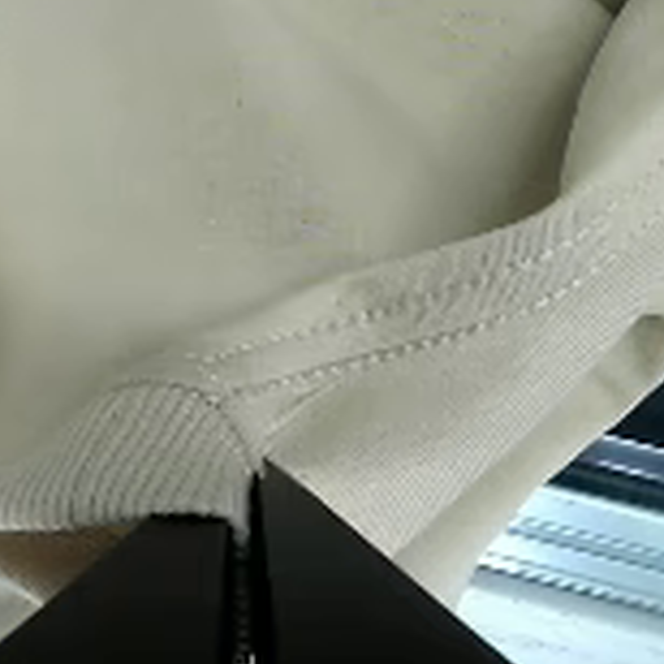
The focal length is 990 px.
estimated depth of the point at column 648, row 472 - 0.362 m.
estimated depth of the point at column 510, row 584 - 0.379 m.
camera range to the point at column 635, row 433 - 0.357 m.
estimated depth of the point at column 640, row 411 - 0.354 m.
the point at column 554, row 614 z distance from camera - 0.382 m.
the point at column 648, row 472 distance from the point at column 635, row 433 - 0.016 m.
